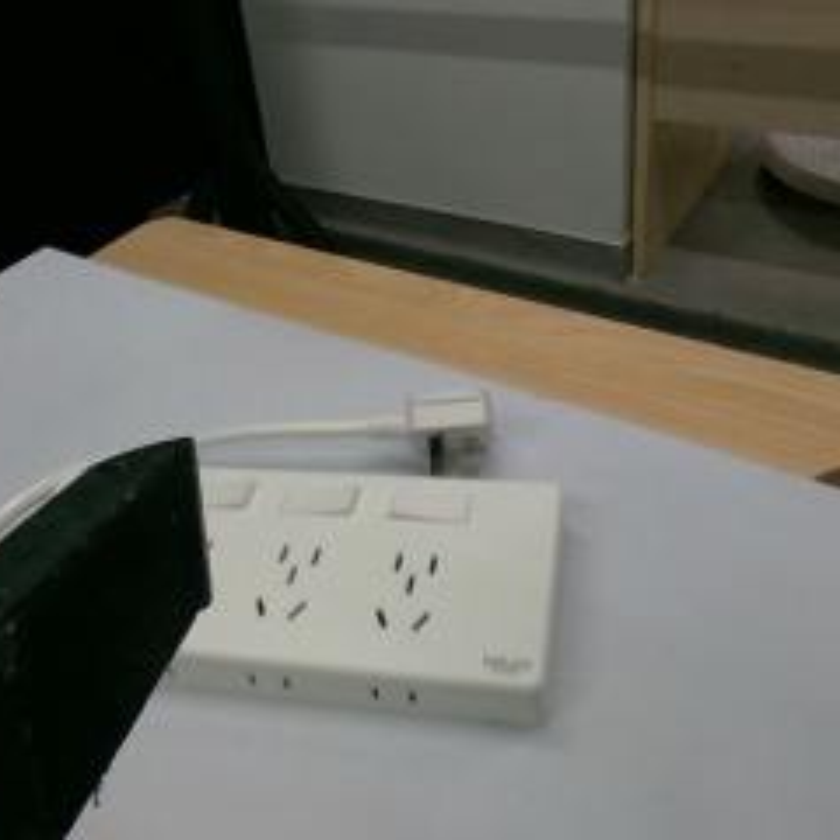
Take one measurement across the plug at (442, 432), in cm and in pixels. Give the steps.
Real size ≈ 3.2 cm
Opposite edges: (411, 432), (488, 432)
Size in pixels = 488 - 411 = 77 px
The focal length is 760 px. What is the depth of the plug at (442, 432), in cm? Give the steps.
Distance from the camera = focal length * real size / size in pixels = 760 * 3.2 / 77 = 31.6 cm
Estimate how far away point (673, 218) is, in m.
1.629
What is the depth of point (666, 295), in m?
1.512
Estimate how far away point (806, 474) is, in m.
0.341
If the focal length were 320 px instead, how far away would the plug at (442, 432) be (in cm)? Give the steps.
Distance from the camera = focal length * real size / size in pixels = 320 * 3.2 / 77 = 13.3 cm
